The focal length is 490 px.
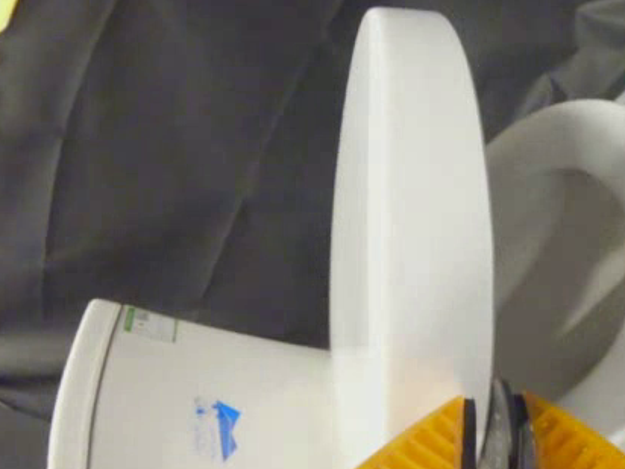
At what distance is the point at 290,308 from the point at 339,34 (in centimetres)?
70.2

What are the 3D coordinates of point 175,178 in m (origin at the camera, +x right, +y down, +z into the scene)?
(-0.280, -0.118, 0.942)

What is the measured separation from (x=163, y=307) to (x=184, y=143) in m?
0.444

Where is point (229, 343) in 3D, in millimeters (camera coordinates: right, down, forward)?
(-116, 159, 621)

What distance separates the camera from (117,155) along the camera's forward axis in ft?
2.944

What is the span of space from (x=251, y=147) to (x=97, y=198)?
0.349 m

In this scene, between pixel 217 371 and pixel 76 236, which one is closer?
pixel 217 371

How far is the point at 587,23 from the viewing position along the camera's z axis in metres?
0.739

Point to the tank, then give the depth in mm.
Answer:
(190, 443), 465 mm

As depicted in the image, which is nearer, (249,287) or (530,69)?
(530,69)

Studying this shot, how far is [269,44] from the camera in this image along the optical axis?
81.8 cm

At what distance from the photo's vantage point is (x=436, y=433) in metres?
0.116

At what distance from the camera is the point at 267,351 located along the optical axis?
2.036ft

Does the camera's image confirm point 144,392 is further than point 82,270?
No

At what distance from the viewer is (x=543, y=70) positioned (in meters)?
0.849

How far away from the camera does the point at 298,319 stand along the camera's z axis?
1179 mm

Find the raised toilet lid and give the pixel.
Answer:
(410,216)

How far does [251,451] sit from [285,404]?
89 mm

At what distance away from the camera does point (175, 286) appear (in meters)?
1.083
